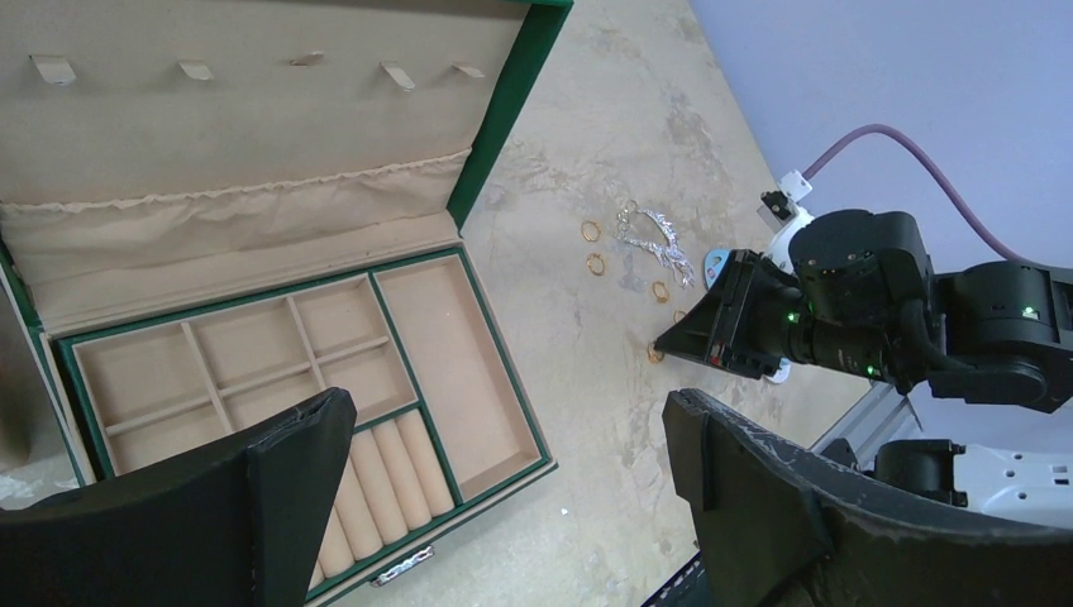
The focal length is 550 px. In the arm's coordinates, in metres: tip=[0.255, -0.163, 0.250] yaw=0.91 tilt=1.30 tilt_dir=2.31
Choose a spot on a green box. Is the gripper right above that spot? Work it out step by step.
Green box: pixel (497, 343)
Going straight down, the gripper lands at: (326, 483)
Gap right in the image ≈ 0.084 m
Gap up in the image ≈ 0.091 m
Image right, in the arm's axes = (cos(yaw), sin(yaw)) = (cos(0.91), sin(0.91)) = (0.614, 0.790)
Image up, in the arm's axes = (-sin(yaw), cos(yaw)) = (-0.790, 0.614)
Move = gap right × image right + gap up × image up = 0.084 × (0.614, 0.790) + 0.091 × (-0.790, 0.614) = (-0.020, 0.122) m
Target = tip + move = (0.255, -0.163) + (-0.020, 0.122) = (0.235, -0.041) m
Distance to move = √((-0.020)² + 0.122²) = 0.124 m
Lined up (within 0.02 m)? 0.124 ≥ 0.02, so no
